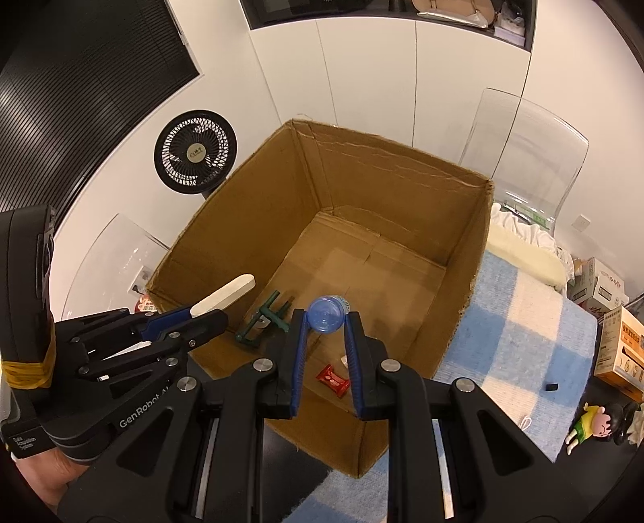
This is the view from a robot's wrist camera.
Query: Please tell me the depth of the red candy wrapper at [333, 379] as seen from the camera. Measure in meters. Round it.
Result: 0.33 meters
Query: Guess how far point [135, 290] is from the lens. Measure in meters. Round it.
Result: 0.86 meters
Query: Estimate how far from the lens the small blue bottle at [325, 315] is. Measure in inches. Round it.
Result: 5 inches
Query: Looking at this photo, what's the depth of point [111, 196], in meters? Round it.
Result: 0.76 meters
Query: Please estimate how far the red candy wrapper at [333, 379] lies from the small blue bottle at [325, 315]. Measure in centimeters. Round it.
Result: 25 centimeters
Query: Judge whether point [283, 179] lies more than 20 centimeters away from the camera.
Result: yes
